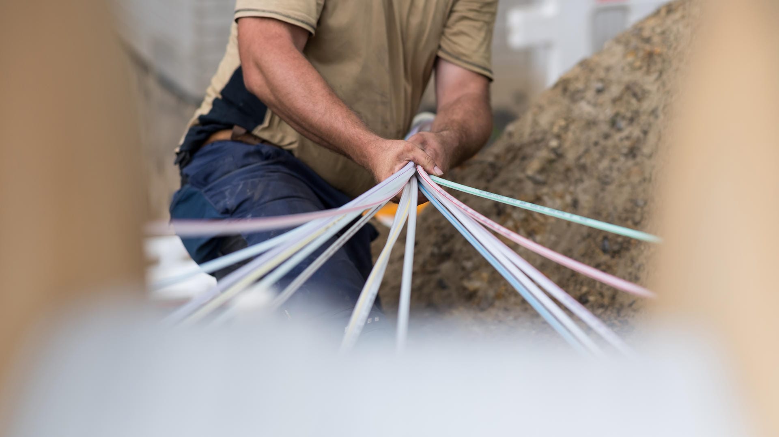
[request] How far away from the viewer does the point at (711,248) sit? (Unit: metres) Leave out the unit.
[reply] 1.42
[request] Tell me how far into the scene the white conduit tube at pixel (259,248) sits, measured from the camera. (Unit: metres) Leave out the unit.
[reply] 1.64
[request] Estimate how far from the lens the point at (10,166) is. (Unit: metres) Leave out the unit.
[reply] 1.29
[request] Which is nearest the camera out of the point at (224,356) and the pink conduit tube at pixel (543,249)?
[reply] point at (224,356)
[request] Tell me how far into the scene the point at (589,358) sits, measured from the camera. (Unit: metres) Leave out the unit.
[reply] 1.41
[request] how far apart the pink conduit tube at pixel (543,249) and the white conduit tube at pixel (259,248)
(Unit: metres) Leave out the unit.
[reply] 0.48
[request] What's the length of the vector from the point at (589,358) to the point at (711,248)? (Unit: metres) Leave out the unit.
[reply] 0.24
